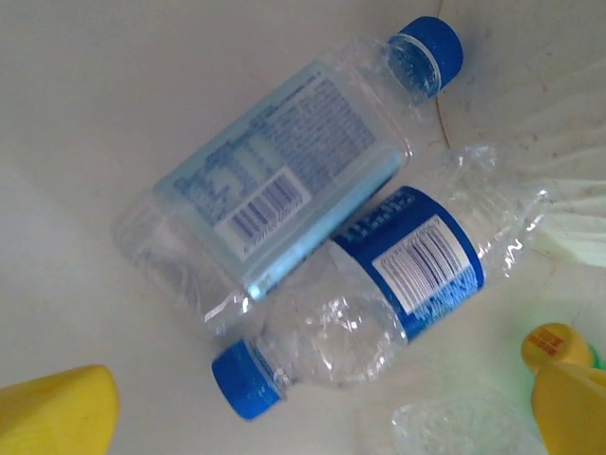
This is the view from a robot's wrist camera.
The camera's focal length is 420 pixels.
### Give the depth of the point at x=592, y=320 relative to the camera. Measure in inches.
around 9.9 in

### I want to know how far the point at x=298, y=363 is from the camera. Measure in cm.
around 16.5 cm

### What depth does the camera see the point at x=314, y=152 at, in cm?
around 14.6 cm

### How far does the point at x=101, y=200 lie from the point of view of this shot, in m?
around 0.180 m

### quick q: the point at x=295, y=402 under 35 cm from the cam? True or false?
true

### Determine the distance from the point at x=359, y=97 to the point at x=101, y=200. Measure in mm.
around 116 mm

